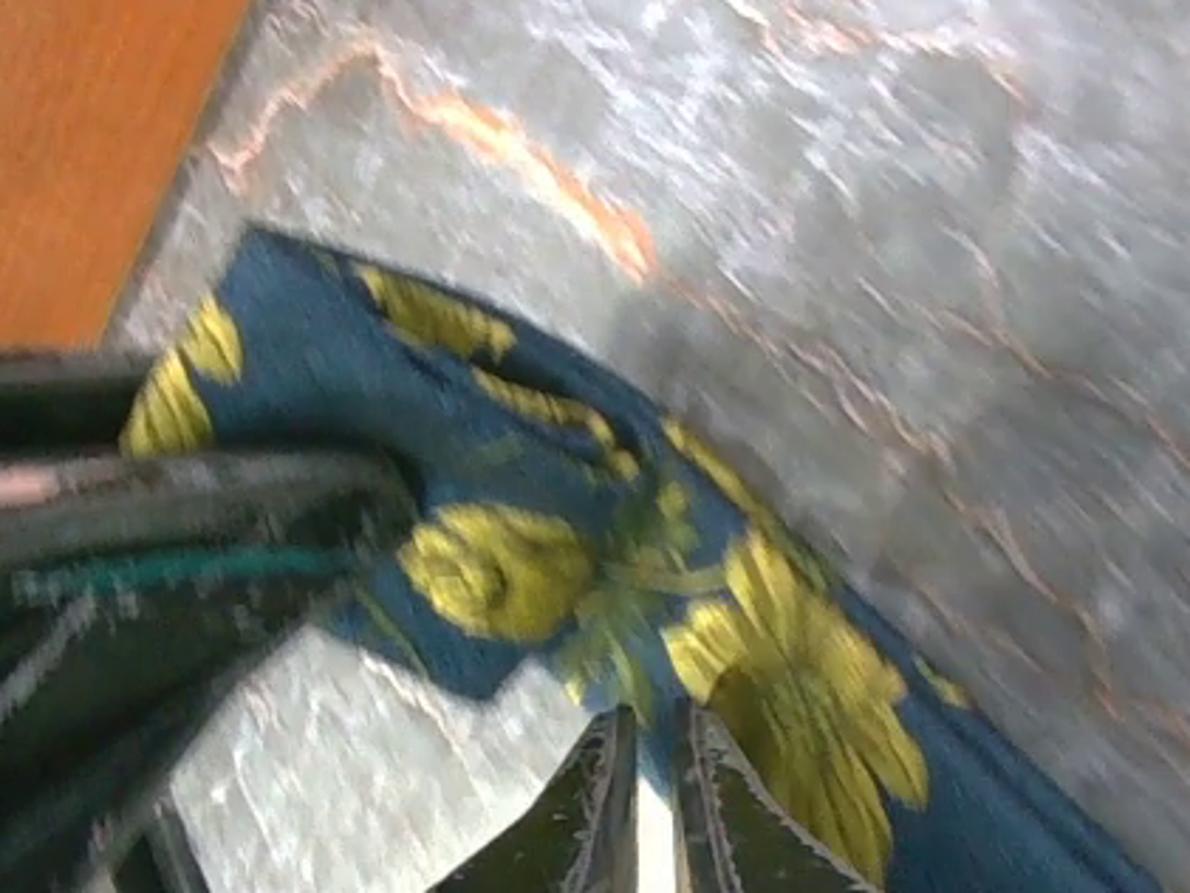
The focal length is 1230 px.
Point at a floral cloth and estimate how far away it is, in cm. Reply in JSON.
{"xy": [600, 558], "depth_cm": 14.9}
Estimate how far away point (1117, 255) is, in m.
0.122
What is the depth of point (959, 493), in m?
0.135
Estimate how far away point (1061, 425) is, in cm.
12.7
